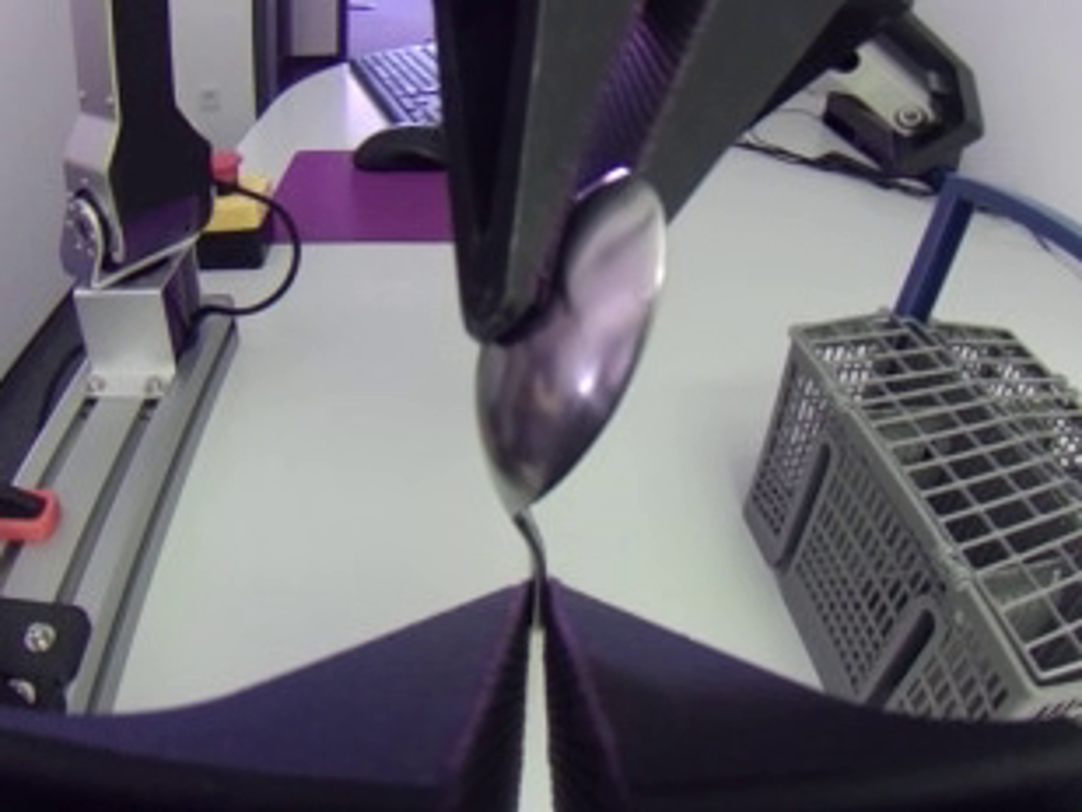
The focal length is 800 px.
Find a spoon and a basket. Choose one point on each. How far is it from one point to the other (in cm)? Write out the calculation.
Spoon: at (572, 341), depth ≈ 7.7 cm
Basket: at (999, 519), depth ≈ 26.6 cm
Offset in the image plane ≈ 17.9 cm
Depth offset = 26.6 - 7.7 = 18.9 cm
Total distance = sqrt(offset in the image plane^2 + depth offset^2) = sqrt(17.9^2 + 18.9^2) = 26.0 cm
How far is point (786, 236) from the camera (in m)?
0.766
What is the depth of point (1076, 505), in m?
0.267
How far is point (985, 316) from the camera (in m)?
0.669
